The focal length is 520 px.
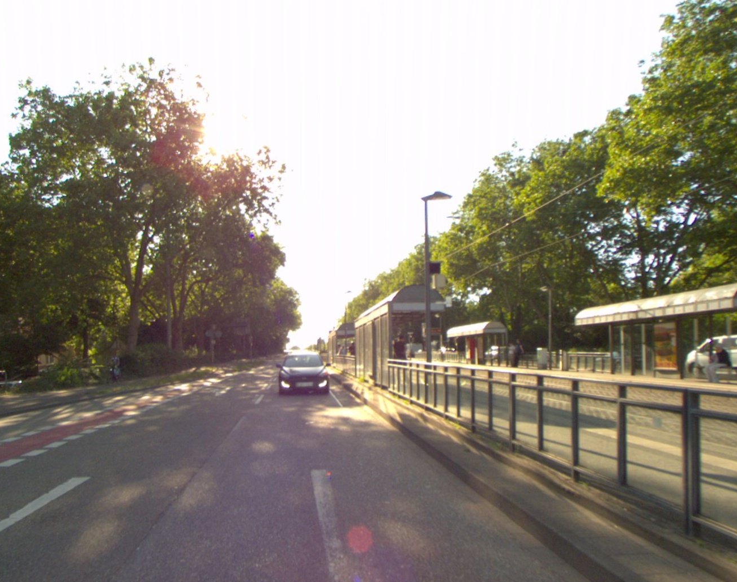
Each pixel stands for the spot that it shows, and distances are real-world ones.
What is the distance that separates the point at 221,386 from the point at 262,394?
18.9 feet

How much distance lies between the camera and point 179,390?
21.5 m

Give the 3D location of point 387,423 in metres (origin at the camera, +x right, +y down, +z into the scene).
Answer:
(0.33, 2.77, 10.66)

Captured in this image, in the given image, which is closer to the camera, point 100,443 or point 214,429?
point 100,443

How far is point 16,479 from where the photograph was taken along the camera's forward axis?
629 cm

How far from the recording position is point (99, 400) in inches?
680

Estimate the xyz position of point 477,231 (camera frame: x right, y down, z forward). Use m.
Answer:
(9.99, -5.43, 53.29)

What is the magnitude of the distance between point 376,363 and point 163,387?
39.0 ft

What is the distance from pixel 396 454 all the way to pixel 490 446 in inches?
56.1

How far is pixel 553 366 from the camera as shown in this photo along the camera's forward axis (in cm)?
3015

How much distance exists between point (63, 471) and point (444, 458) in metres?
5.59

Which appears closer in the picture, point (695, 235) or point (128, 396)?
point (128, 396)

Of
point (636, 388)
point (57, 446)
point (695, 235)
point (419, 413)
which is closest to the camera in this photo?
point (57, 446)

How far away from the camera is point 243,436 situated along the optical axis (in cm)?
965

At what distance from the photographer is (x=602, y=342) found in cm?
5709

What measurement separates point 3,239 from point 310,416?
23.9 meters

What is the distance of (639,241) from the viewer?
39.8m

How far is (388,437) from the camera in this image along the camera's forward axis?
9496mm

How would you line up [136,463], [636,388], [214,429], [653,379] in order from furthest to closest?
[653,379] > [636,388] > [214,429] > [136,463]

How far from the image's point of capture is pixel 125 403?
52.4ft

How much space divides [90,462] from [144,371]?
80.5ft

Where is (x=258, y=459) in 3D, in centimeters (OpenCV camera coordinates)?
(-174, 262, 757)

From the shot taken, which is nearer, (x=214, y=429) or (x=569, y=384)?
(x=214, y=429)
